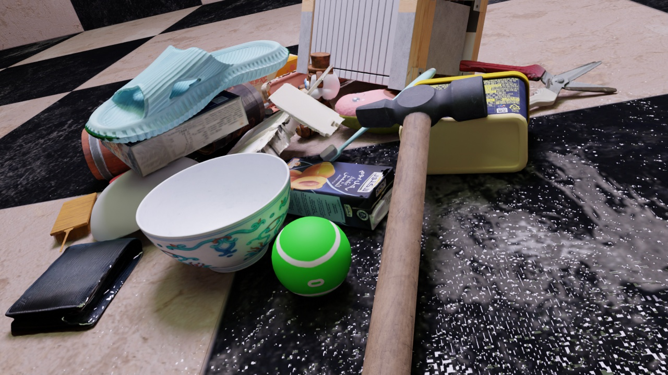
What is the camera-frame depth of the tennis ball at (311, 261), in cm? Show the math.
Edges: (271, 256), (351, 256)
Real size across the line of sight ~ 6.6 cm
Apparent size = 351 - 271 = 80 px
Focal length ~ 480 px
Depth = focal length * real size / apparent size = 480 * 6.6 / 80 = 39.6 cm
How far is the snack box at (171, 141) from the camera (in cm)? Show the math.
Edges: (119, 159), (244, 109)
Real size across the line of sight ~ 16.7 cm
Apparent size = sqrt((244 - 119)**2 + (159 - 109)**2) = 135 px
Depth = focal length * real size / apparent size = 480 * 16.7 / 135 = 59.4 cm
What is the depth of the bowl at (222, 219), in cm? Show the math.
Edges: (136, 211), (287, 211)
Real size across the line of sight ~ 14.5 cm
Apparent size = 287 - 136 = 151 px
Depth = focal length * real size / apparent size = 480 * 14.5 / 151 = 46.1 cm
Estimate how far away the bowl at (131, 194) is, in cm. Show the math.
Edges: (182, 157), (107, 240)
Real size across the line of sight ~ 13.2 cm
Apparent size = sqrt((182 - 107)**2 + (240 - 157)**2) = 112 px
Depth = focal length * real size / apparent size = 480 * 13.2 / 112 = 56.6 cm
